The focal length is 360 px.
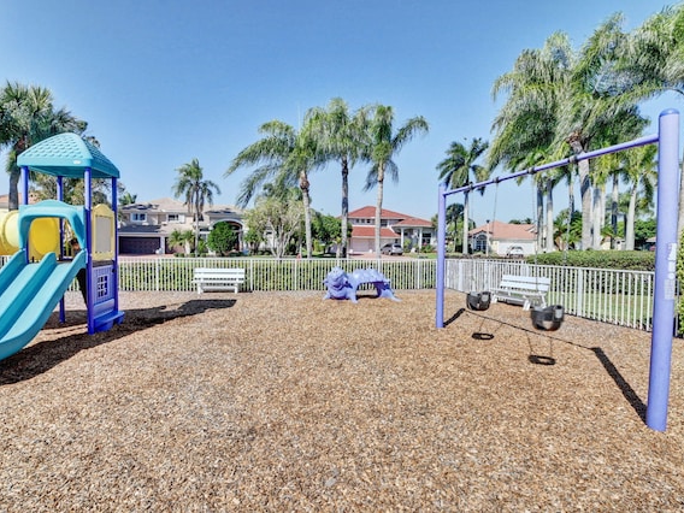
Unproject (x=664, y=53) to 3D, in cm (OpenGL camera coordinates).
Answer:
(1154, 730, -1358)

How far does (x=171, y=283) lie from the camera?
41.1ft

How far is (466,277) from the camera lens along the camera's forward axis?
1312cm

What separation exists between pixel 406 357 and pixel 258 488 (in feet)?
10.8

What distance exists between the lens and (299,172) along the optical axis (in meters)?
21.2

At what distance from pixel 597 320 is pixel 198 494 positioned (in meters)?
8.80

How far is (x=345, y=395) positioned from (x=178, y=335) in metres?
3.79

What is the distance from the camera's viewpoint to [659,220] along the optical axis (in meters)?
3.36

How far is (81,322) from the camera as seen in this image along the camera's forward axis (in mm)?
7394

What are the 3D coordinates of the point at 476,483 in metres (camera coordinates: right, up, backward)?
(0.91, -1.55, -2.52)

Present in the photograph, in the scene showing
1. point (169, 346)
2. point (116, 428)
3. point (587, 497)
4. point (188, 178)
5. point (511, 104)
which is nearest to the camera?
point (587, 497)

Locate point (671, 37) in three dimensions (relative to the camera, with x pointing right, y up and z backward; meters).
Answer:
(11.62, 7.74, -13.38)

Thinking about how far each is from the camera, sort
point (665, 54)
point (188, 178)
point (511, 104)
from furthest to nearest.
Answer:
point (188, 178)
point (511, 104)
point (665, 54)

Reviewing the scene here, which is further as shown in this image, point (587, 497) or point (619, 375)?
point (619, 375)

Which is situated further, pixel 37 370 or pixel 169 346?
pixel 169 346

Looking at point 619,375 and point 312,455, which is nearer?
point 312,455

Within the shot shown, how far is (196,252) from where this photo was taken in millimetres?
34787

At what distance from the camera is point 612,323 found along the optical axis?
796 cm

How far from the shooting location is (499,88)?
744 inches

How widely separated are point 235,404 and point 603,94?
18.9 meters

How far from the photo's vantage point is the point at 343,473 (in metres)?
2.58

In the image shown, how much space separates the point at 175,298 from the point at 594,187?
25.5 meters

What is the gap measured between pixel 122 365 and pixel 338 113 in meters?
18.2
